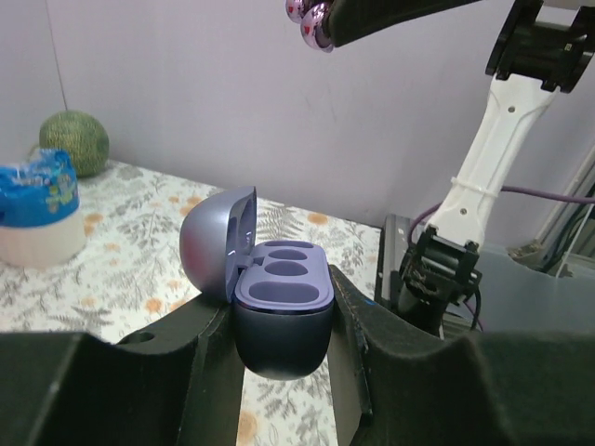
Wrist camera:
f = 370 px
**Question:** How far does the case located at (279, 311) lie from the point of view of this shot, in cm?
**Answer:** 9 cm

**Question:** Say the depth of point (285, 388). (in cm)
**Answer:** 40 cm

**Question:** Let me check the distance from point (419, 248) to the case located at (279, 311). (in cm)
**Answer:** 37 cm

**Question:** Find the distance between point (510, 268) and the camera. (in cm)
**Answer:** 66 cm

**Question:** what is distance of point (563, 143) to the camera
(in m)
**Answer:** 0.60 m

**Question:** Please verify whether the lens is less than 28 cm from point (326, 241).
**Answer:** no

